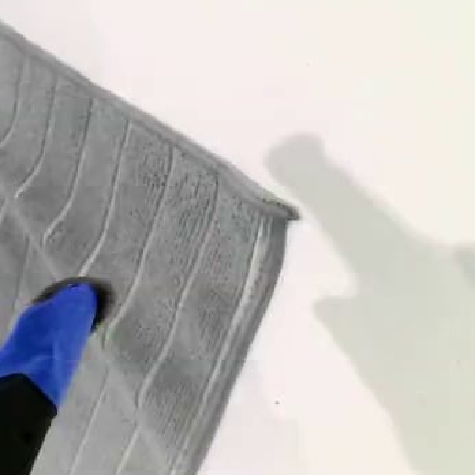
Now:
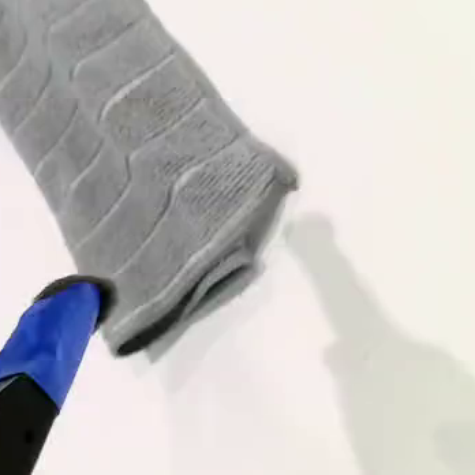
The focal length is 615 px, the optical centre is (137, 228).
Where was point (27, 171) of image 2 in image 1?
hidden
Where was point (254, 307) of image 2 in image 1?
[337, 410]
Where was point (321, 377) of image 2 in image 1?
[445, 473]
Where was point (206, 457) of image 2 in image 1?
out of view
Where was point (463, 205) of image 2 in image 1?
out of view
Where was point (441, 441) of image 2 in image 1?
out of view
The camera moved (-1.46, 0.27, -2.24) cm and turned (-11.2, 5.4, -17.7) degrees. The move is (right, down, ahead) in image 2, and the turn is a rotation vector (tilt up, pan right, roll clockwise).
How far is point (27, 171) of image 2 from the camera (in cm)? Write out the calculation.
In image 1: hidden, so can't triangulate
Depth by eye ≈ 32.3 cm
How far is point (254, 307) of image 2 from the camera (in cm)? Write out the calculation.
In image 1: (337, 410)
Lens distortion: small
Without the rotation = (337, 410) rotated by (11.2, -5.4, 17.7) degrees = (226, 324)
Shift in x = 226 - 254 = -28 px
Pixels from centre = 226 - 137 = 89 px
Depth = (focal length · move right - pixels from centre · move ahead) / shift = (615 · (-1.46) - 89 · (-2.24)) / (-28) = (-897.9 - (-199.36)) / (-28) = -698.54 / (-28) = 24.9 cm
